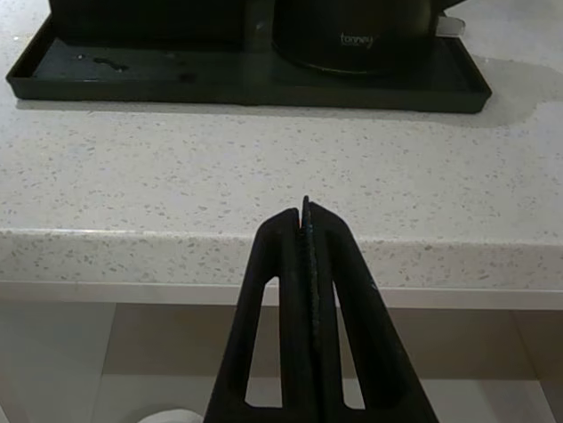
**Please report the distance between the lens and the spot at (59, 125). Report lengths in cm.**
37.5 centimeters.

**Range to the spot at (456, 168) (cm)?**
37.3 centimeters.

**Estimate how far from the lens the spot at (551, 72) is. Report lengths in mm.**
495 millimeters.

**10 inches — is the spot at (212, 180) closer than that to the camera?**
No.

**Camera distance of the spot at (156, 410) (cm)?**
62.3 centimeters.

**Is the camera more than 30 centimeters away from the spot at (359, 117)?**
Yes.

